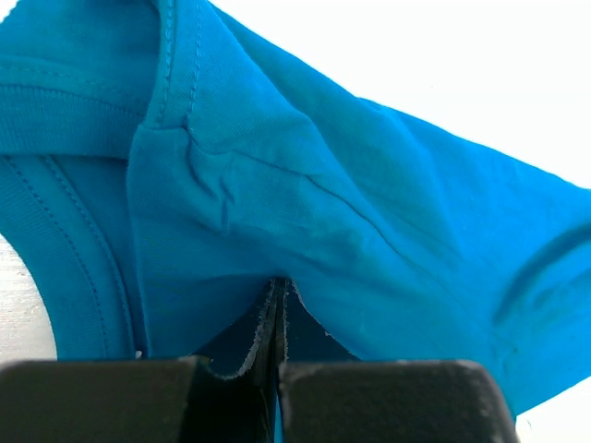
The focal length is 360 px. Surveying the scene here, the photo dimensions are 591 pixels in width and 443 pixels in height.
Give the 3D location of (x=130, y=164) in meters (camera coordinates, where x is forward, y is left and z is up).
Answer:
(0.108, 0.052, 0.018)

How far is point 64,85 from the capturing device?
3.84 inches

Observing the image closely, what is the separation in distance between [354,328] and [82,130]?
0.139 m

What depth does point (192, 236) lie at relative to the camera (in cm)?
12.5

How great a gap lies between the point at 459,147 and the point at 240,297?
0.417 feet

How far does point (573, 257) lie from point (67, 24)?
30.6 cm

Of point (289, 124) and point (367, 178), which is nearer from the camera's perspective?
point (289, 124)

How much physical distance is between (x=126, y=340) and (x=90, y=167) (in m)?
0.061

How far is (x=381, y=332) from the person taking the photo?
0.185 metres

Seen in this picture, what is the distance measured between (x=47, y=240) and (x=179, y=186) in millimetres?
42

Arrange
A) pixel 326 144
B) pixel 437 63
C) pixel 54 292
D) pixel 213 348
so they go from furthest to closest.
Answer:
pixel 437 63 → pixel 326 144 → pixel 54 292 → pixel 213 348

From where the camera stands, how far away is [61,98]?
9.8cm

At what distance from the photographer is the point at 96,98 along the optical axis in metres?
0.102

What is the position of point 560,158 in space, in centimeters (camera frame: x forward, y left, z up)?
(24.1, -17.6, 4.5)

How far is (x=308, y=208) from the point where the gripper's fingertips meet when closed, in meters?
0.034

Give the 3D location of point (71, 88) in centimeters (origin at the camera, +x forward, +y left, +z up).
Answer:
(9.8, 6.4, 3.8)

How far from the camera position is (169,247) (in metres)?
0.122

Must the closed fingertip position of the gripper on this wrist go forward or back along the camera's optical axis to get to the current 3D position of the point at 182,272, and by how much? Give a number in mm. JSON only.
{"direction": "back", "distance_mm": 21}

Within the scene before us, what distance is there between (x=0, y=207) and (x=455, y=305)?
0.210 meters

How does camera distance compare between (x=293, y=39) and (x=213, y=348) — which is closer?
(x=213, y=348)

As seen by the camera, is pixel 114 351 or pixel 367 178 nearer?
pixel 114 351

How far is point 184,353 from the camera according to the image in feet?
0.450

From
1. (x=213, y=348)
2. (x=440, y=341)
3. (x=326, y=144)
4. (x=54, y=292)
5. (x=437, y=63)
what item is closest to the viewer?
(x=213, y=348)

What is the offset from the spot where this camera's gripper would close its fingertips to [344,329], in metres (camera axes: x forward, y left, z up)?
(0.025, -0.029, -0.026)

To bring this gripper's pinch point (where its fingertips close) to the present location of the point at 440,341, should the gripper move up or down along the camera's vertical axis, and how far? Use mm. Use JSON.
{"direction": "down", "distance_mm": 45}

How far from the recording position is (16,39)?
9.1 cm

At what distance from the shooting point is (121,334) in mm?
124
